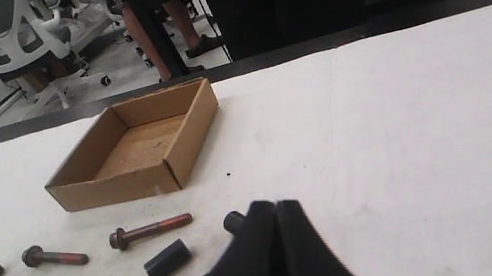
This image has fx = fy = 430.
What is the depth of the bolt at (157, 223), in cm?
36.2
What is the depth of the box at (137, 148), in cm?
46.4
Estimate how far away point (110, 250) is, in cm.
39.3
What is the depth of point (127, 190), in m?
0.441
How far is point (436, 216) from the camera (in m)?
0.297
